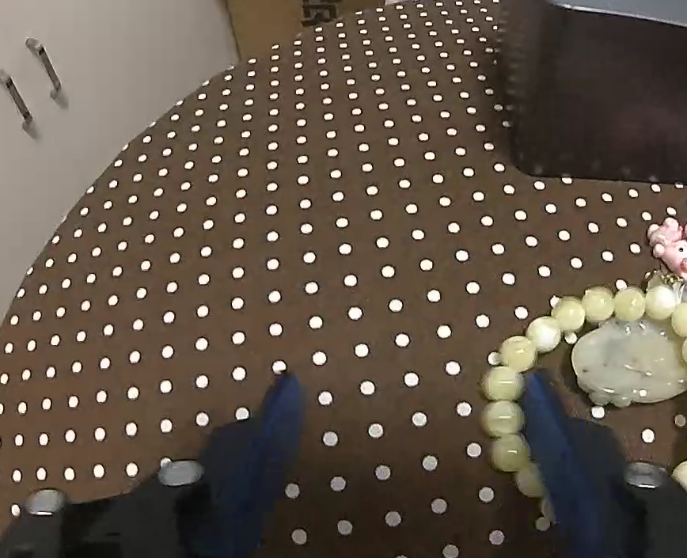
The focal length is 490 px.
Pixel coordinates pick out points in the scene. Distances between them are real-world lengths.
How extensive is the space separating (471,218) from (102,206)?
0.146 metres

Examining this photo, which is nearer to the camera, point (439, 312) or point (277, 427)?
point (277, 427)

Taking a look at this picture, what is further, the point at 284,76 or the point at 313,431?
the point at 284,76

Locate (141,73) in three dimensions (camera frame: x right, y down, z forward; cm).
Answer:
(-37.1, -35.5, 76.4)

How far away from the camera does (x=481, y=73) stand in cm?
20.6

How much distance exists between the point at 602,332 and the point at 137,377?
0.137 metres

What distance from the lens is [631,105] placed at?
0.132m

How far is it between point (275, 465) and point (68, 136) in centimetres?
74.2

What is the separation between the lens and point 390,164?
6.96 inches

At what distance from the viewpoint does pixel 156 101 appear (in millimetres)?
826

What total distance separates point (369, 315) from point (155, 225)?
90mm

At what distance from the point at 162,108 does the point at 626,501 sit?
950 mm

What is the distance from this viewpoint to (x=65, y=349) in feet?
0.487

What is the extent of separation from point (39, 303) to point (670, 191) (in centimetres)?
24.4

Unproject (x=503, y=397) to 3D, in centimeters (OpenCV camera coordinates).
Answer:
(4.1, 3.1, 12.0)

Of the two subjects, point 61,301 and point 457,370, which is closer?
point 457,370

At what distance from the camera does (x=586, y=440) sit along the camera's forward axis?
8.1cm

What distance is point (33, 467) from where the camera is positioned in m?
0.125

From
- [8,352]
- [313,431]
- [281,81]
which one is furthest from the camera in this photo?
[281,81]

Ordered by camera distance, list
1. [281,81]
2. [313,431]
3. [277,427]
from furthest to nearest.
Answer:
[281,81] → [313,431] → [277,427]

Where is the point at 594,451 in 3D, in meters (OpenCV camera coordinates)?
(0.045, 0.033, 0.078)

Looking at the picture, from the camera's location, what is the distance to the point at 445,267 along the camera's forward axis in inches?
5.84

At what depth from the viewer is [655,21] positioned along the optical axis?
0.105 meters
